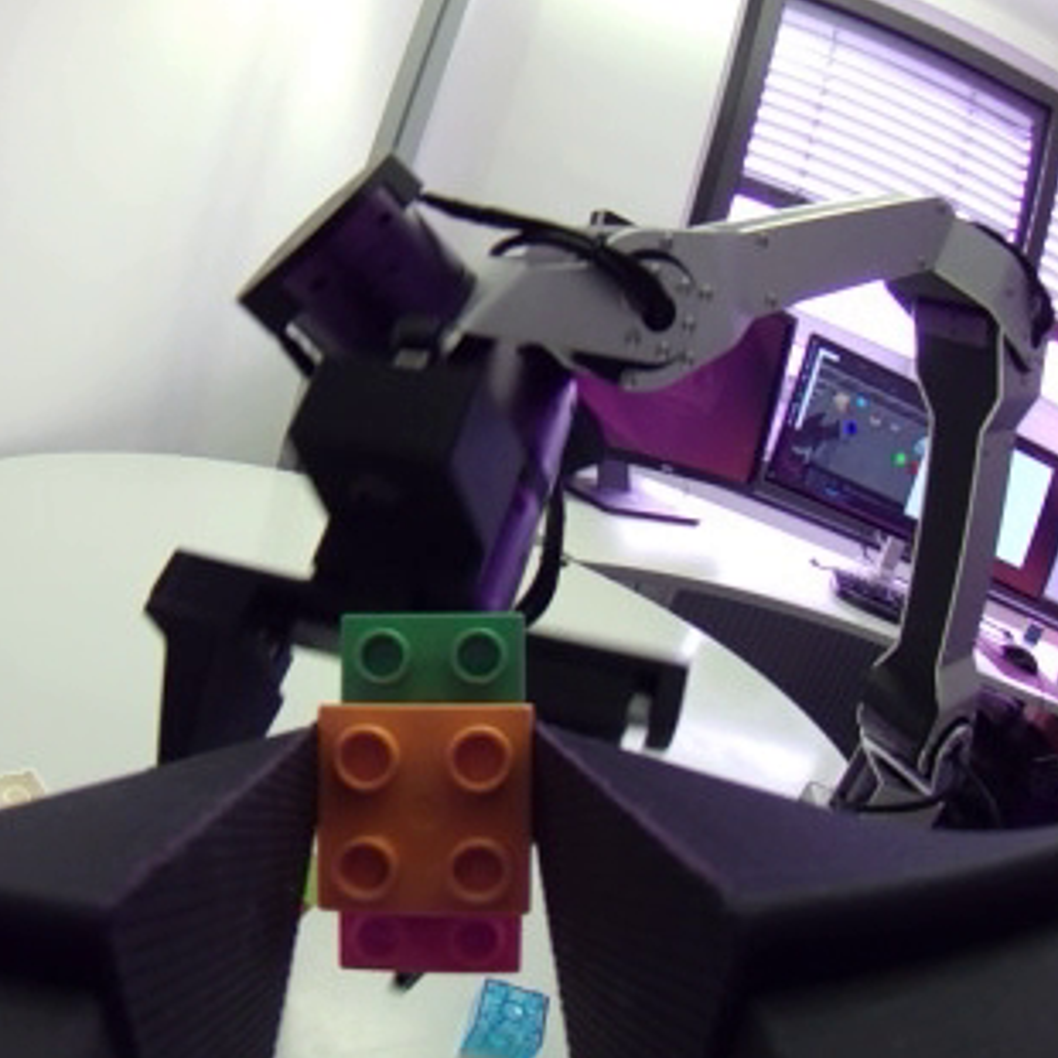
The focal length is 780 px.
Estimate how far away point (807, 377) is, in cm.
158.3
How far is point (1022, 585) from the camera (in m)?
1.472
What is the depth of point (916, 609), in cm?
43.9
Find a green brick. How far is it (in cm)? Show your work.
Location: (421, 660)
Opposite edges: (342, 658), (523, 658)
Size in pixels = 523 - 342 = 181 px
Actual size: about 2.9 cm
Distance = focal length * actual size / size in pixels = 780 * 2.9 / 181 = 12.5 cm
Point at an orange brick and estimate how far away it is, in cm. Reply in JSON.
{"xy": [421, 762], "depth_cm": 10.8}
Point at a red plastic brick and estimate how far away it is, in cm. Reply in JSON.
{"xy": [404, 943], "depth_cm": 10.6}
